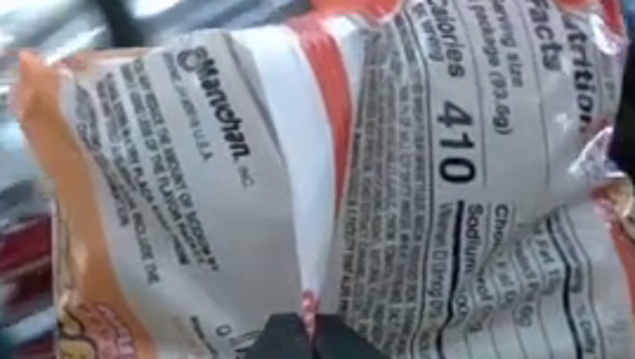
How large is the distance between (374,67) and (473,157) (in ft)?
0.07

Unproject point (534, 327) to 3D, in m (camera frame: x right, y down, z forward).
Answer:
(0.035, 0.024, 0.128)

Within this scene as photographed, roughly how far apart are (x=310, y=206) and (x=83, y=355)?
0.04 m

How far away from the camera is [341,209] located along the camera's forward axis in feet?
0.39

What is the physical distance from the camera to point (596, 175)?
13.5 centimetres

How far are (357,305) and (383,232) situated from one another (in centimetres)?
1.2

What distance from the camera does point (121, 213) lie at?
11.7 cm

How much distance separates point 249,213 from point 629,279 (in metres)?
0.07

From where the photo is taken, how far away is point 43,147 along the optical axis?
0.12 m

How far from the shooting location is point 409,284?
4.82 inches

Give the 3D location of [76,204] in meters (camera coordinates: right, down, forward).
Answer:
(-0.039, 0.004, 0.119)

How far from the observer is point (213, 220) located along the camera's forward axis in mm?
116

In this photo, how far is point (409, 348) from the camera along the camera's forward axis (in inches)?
4.80

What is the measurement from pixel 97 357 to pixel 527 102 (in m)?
0.08

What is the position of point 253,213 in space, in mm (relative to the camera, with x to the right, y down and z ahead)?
(-10, 5, 115)

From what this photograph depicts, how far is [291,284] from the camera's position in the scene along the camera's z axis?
0.12m

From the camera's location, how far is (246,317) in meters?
0.12
